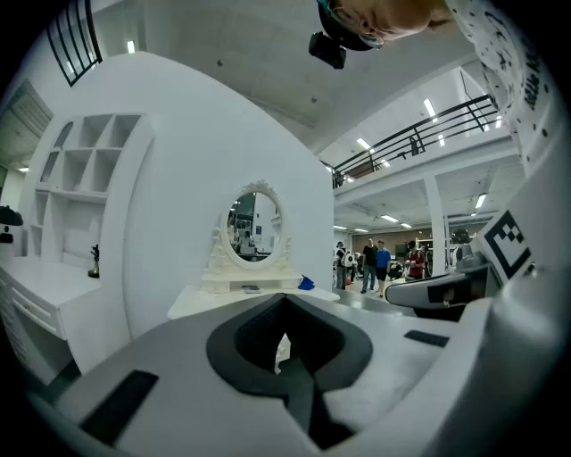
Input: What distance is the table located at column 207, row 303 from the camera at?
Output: Maybe 597 millimeters.
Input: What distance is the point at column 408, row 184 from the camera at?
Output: Maybe 2215 millimeters.
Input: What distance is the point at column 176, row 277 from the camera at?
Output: Maybe 750 millimeters.
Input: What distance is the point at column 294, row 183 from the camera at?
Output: Maybe 1295 millimeters.
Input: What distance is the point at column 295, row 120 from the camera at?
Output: Maybe 4426 millimeters.
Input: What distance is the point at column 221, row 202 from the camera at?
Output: Maybe 954 millimeters.
